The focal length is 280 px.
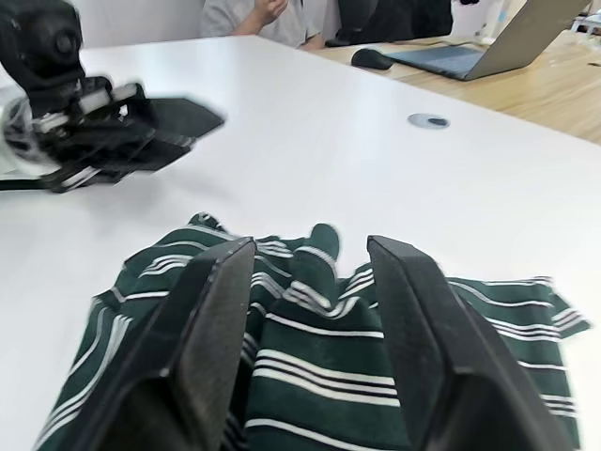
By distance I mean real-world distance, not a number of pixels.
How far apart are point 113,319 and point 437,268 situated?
0.156m

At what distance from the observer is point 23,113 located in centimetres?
20.0

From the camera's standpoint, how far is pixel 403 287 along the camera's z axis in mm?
68

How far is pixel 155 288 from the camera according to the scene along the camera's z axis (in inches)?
6.04

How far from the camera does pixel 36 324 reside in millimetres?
169

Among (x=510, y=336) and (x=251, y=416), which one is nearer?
(x=251, y=416)

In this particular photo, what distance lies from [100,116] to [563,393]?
0.316m

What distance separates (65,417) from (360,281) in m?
0.150

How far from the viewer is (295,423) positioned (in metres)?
0.111

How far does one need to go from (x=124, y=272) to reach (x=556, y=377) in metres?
0.236

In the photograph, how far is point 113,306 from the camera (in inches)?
6.08

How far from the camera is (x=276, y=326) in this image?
13.4 cm

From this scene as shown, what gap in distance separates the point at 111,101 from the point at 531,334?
0.302 m

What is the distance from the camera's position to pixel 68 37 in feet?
0.563

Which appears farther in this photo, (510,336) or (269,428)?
(510,336)

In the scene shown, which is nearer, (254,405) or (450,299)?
(450,299)

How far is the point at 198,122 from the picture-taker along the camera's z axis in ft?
0.706

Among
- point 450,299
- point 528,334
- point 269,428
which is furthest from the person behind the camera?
point 528,334

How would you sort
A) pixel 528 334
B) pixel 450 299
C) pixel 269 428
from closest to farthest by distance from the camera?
pixel 450 299 → pixel 269 428 → pixel 528 334

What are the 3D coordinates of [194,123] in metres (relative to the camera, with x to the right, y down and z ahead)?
(-0.082, -0.087, 0.215)

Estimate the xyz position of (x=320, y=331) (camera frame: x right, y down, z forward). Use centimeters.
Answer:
(0.8, 4.4, 13.4)

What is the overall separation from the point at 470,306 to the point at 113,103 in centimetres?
24.8

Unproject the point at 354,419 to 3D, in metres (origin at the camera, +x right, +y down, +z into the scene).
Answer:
(0.020, 0.072, 0.114)
